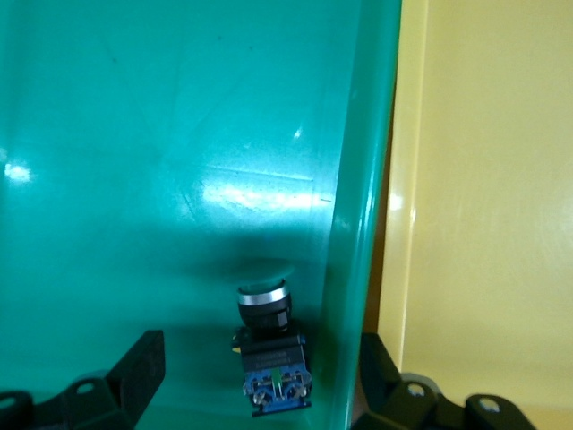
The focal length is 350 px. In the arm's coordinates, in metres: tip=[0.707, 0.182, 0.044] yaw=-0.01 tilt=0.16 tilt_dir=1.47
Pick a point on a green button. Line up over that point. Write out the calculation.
Green button: pixel (273, 349)
Going straight down, the gripper lands at: (267, 330)
Error right in the image ≈ 0.003 m
Error up in the image ≈ -0.010 m
Image right, in the arm's axes = (cos(yaw), sin(yaw)) = (cos(-0.01), sin(-0.01)) = (1.000, -0.010)
Image up, in the arm's axes = (-sin(yaw), cos(yaw)) = (0.010, 1.000)
Move = error right × image right + error up × image up = 0.003 × (1.000, -0.010) + (-0.010) × (0.010, 1.000) = (0.003, -0.010) m
Target = tip + move = (0.707, 0.182) + (0.003, -0.010) = (0.710, 0.172) m
Length of the move = √(0.003² + (-0.010)²) = 0.010 m
Lined up already (within 0.02 m)? 0.010 < 0.02, so yes
